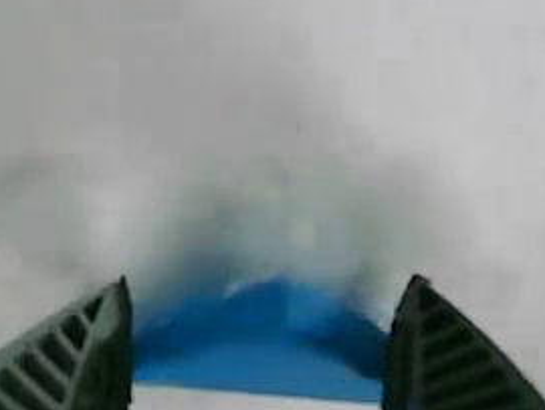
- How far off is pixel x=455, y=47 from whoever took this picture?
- Approximately 111 millimeters
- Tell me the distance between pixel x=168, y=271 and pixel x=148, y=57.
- Approximately 30 millimeters
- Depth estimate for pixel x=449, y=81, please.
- Approximately 113 millimeters
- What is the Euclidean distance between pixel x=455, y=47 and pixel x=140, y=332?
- Approximately 55 millimeters
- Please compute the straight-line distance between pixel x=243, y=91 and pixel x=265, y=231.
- Approximately 20 millimeters
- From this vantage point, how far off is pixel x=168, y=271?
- Approximately 122 millimeters
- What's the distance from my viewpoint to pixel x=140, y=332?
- Approximately 123 millimeters
